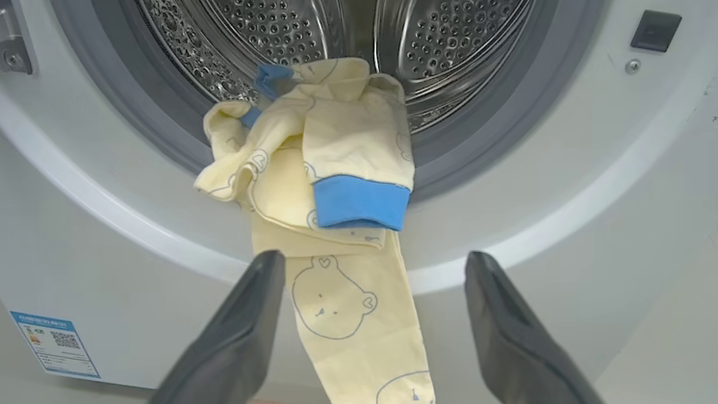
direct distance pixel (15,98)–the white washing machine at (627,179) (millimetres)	416
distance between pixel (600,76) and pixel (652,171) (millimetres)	73
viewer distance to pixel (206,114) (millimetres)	379
